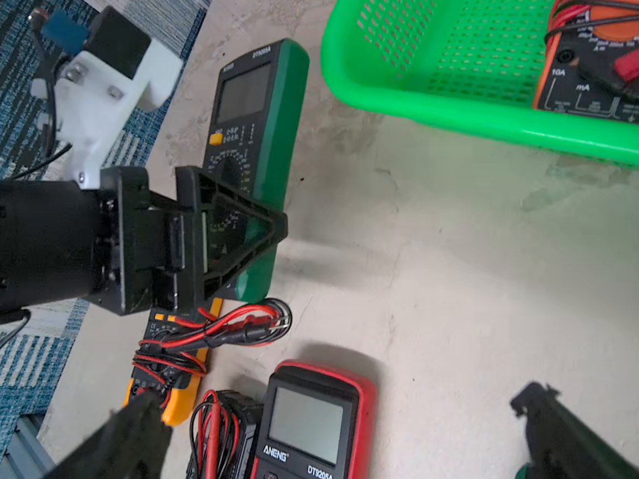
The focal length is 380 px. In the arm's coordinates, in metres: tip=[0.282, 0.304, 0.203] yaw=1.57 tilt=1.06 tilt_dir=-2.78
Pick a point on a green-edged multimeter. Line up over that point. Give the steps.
Green-edged multimeter: at (259, 115)
Going straight down, the gripper lands at: (500, 419)
Error right in the picture ≈ -0.089 m
Error up in the picture ≈ 0.159 m
Picture right, in the arm's axes = (cos(yaw), sin(yaw)) = (cos(1.57), sin(1.57)) = (0.001, 1.000)
Picture up, in the arm's axes = (-sin(yaw), cos(yaw)) = (-1.000, 0.001)
Move = error right * picture right + error up * picture up = -0.089 * (0.001, 1.000) + 0.159 * (-1.000, 0.001) = (-0.159, -0.089) m
Target = tip + move = (0.282, 0.304) + (-0.159, -0.089) = (0.123, 0.215) m
Distance to move = sqrt((-0.159)^2 + (-0.089)^2) = 0.182 m
Already lined up (within 0.02 m)? 0.182 >= 0.02, so no
